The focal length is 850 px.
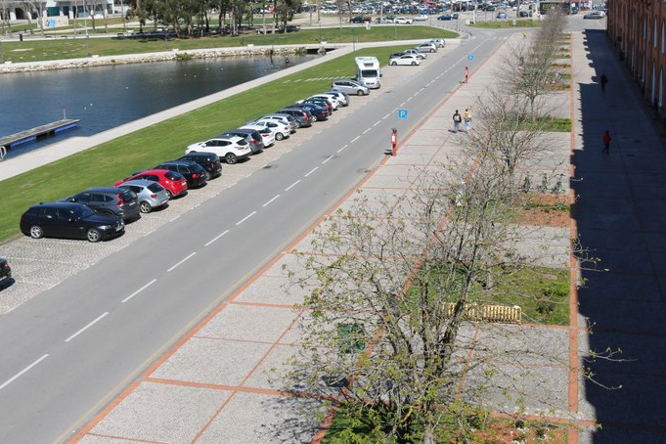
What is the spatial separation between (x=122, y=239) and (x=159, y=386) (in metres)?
12.8

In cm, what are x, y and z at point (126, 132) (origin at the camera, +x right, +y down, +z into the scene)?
(-1369, -597, 5727)

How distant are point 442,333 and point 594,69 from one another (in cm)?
6264

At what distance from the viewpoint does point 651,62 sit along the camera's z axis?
56.4m

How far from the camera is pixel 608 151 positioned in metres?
42.3

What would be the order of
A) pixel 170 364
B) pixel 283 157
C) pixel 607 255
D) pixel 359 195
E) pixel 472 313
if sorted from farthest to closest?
1. pixel 283 157
2. pixel 359 195
3. pixel 607 255
4. pixel 170 364
5. pixel 472 313

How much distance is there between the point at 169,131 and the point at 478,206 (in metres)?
41.0

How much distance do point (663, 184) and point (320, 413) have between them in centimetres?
2342

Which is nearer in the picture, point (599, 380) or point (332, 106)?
point (599, 380)

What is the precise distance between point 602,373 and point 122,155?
34848 mm

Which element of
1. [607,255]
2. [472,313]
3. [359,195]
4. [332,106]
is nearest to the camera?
[472,313]

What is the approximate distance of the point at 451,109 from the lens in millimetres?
57154

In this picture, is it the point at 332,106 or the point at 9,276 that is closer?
the point at 9,276

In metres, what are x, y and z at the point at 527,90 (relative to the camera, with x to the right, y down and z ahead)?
(10.07, -6.80, 43.39)

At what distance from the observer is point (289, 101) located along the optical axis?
65.3 metres

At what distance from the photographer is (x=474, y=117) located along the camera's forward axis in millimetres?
48702

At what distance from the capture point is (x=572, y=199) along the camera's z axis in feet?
111

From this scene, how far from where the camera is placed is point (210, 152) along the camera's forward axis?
4388 cm

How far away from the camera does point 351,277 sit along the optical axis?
48.8 ft

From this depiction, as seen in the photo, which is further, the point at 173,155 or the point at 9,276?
the point at 173,155

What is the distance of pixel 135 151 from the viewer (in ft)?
162

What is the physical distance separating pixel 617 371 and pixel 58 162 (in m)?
37.0

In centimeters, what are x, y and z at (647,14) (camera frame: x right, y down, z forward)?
(2260, -1491, 5948)
